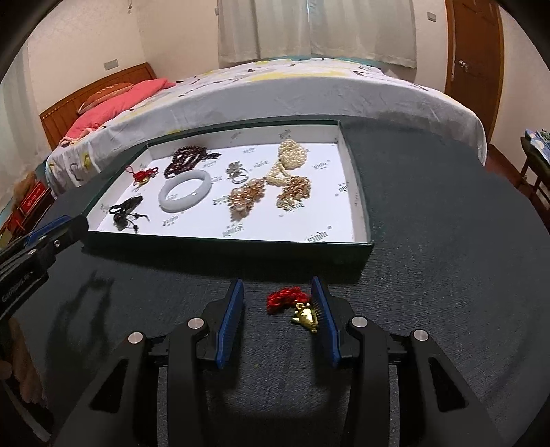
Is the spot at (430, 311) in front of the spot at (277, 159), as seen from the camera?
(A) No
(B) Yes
(B) Yes
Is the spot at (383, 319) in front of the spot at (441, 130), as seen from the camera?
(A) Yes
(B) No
(A) Yes
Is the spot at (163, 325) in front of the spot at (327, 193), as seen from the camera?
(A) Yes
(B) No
(A) Yes
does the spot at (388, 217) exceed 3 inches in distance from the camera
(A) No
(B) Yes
(B) Yes
